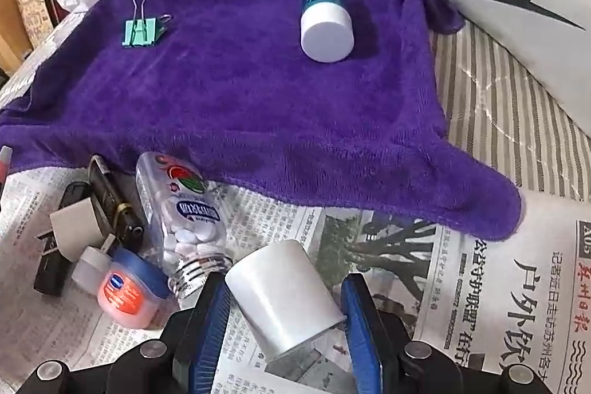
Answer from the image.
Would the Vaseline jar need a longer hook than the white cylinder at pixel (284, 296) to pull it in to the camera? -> yes
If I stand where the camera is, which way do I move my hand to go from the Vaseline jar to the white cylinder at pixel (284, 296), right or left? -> right
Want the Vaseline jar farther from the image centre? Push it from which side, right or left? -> right
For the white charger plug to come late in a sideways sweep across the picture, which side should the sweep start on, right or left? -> right
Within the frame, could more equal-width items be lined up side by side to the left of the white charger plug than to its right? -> no
